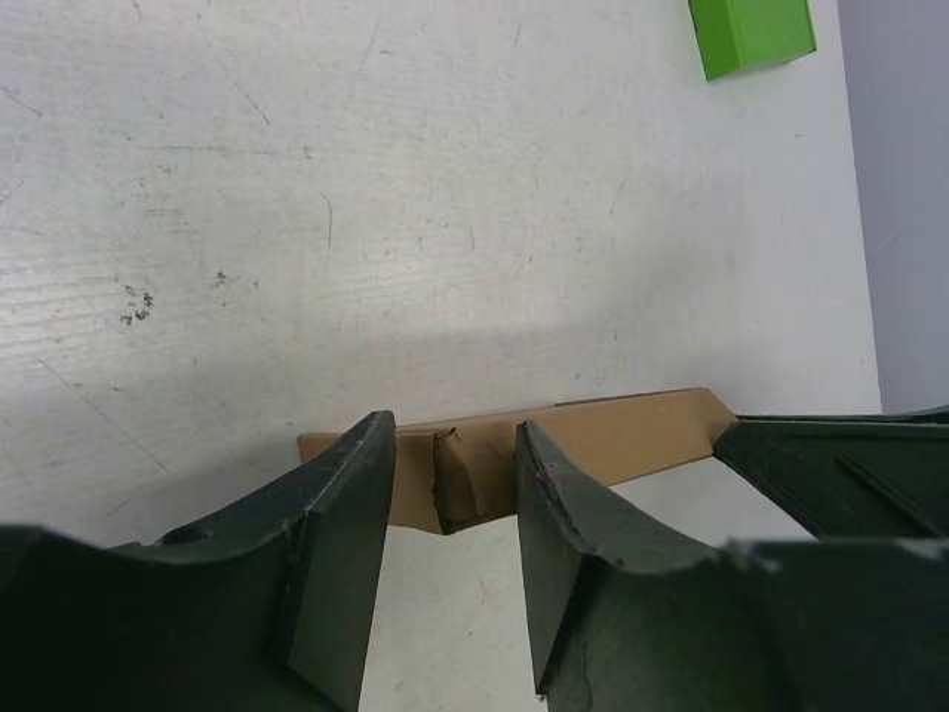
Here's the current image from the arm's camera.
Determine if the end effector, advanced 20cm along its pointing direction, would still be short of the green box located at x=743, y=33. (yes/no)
yes
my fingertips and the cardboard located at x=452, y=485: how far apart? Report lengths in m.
0.014m
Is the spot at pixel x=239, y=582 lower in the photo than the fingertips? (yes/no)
yes
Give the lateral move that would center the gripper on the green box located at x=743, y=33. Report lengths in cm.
right: 17.8cm
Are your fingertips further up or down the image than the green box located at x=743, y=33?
down
